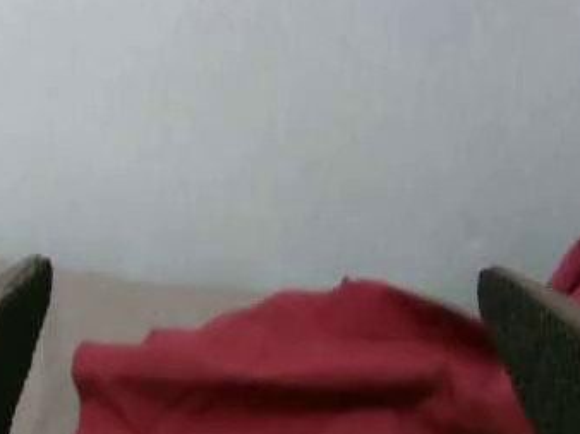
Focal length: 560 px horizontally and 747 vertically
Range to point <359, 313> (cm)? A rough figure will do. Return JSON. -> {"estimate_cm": 49}
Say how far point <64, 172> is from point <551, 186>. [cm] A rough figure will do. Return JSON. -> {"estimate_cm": 61}
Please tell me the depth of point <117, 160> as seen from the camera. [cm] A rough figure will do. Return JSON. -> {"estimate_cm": 69}
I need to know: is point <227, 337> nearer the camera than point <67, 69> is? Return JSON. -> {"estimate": true}
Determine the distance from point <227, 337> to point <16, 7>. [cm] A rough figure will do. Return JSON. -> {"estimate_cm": 44}
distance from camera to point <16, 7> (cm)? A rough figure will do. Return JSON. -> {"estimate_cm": 65}
